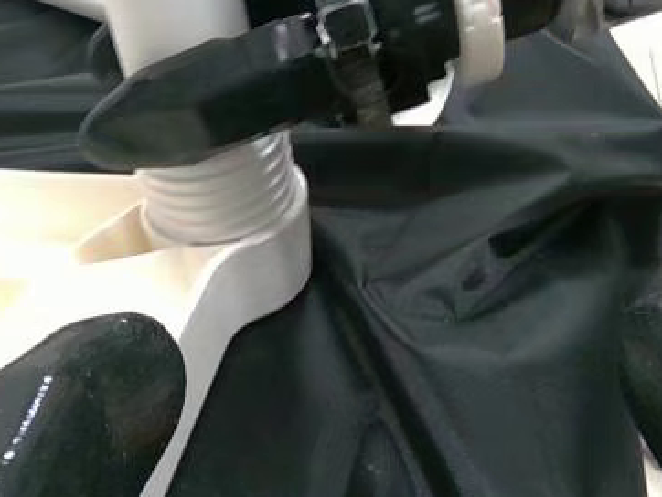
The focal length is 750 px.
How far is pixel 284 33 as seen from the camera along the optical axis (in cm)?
17.9

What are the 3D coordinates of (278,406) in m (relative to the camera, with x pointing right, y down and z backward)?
(-0.014, 0.044, -0.204)

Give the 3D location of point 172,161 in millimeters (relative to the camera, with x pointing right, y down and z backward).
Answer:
(-42, -23, -201)

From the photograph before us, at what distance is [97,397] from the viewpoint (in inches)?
3.04

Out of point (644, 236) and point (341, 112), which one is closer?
point (341, 112)

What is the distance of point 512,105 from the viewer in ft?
1.023

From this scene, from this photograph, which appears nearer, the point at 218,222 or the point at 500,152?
the point at 218,222

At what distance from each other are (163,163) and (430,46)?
7.7 centimetres

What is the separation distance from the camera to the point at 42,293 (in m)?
0.226

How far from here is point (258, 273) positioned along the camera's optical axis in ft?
0.734

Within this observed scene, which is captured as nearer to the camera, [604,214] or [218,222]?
[218,222]

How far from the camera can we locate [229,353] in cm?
22.4

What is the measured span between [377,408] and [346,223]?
0.083 metres

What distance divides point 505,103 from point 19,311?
208 millimetres

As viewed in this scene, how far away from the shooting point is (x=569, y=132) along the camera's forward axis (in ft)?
0.971

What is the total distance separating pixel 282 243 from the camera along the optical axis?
22.5 cm

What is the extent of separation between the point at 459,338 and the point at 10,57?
299 millimetres

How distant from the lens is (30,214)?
0.257m

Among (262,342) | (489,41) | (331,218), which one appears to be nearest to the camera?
(489,41)

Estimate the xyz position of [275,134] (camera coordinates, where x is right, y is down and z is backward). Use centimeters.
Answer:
(-1.6, -3.3, -21.5)

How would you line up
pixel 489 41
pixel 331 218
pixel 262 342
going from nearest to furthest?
pixel 489 41, pixel 262 342, pixel 331 218

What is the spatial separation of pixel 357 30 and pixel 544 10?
6.3 centimetres
